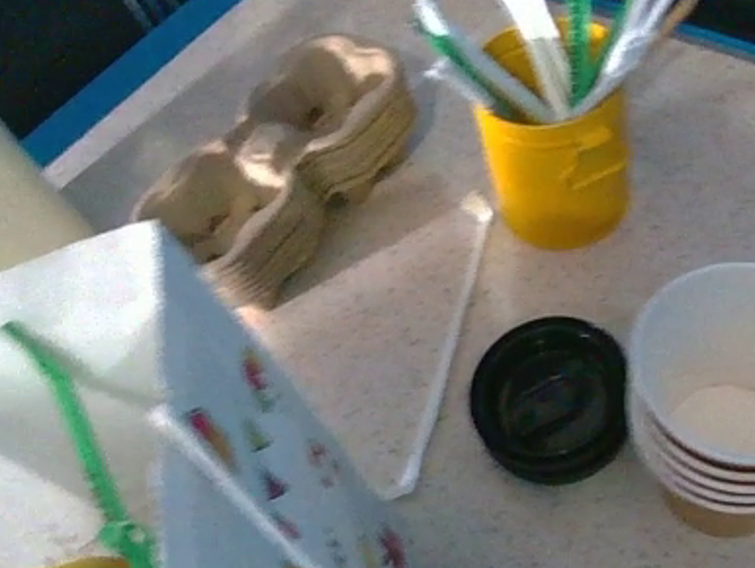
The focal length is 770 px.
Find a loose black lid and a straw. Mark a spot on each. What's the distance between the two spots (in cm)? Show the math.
Loose black lid: pixel (554, 398), depth ≈ 42.4 cm
Straw: pixel (452, 347), depth ≈ 48.9 cm
Difference across the image ≈ 6.2 cm
Depth difference = 48.9 − 42.4 = 6.5 cm
Total distance = √(difference across the image² + depth difference²) = √(6.2² + 6.5²) = 9.0 cm
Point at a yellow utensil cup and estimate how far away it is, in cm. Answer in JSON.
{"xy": [558, 155], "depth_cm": 43.9}
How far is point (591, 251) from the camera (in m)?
0.508
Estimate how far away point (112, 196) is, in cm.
64.4
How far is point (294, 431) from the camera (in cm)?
27.3
